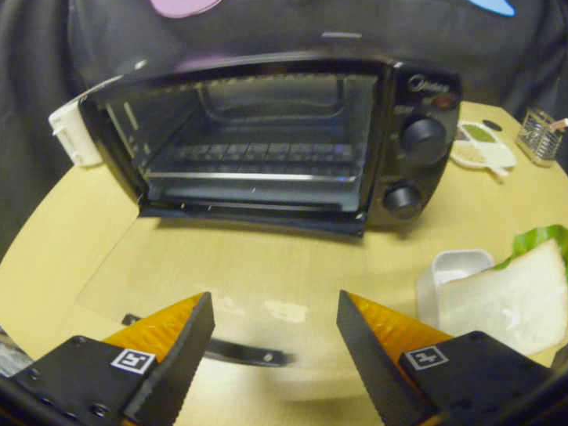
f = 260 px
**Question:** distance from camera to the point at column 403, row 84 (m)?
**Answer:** I'd say 0.136 m.

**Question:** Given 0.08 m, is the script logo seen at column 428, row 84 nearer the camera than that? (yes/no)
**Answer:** no

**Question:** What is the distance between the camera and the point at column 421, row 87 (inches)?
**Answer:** Close to 5.3 in.

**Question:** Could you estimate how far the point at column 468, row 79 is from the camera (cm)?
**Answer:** Around 46.0 cm.

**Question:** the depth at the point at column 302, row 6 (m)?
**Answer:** Somewhere near 0.405 m.

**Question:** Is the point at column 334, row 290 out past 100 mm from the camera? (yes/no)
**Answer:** yes

